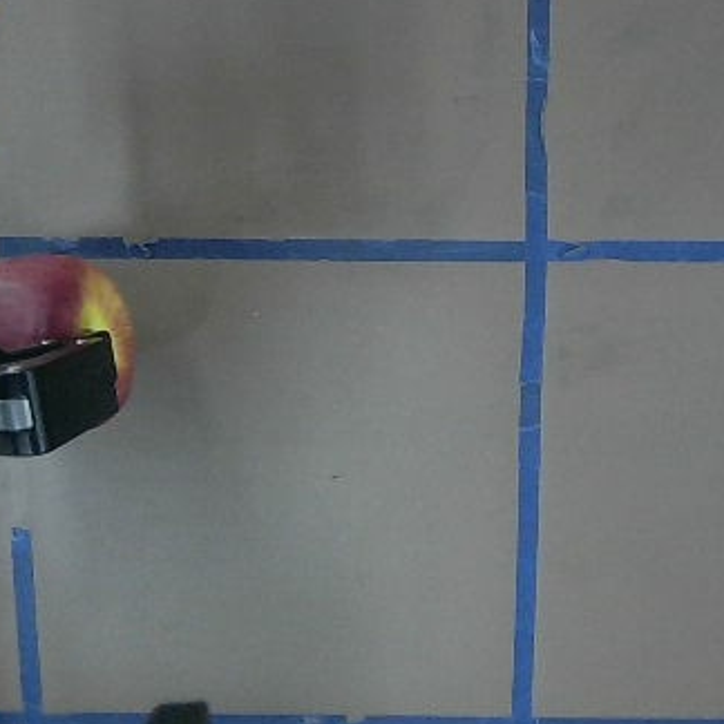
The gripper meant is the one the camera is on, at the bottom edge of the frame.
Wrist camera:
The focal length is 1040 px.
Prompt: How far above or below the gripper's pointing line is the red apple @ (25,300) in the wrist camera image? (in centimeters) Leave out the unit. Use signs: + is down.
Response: -5

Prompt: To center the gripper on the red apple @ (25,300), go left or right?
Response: left

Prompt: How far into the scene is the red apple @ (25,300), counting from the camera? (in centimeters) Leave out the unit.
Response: 41

